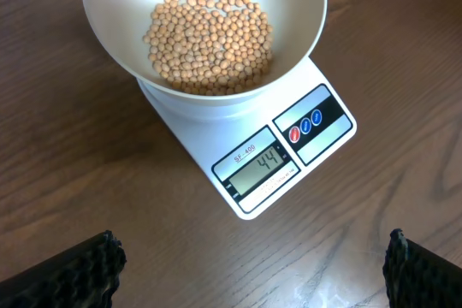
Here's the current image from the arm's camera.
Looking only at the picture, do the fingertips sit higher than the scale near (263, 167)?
No
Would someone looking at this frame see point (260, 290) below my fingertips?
Yes
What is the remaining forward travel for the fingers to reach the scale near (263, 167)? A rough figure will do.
About 0.16 meters
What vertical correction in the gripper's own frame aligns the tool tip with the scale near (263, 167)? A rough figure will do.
Down: 0.05 meters
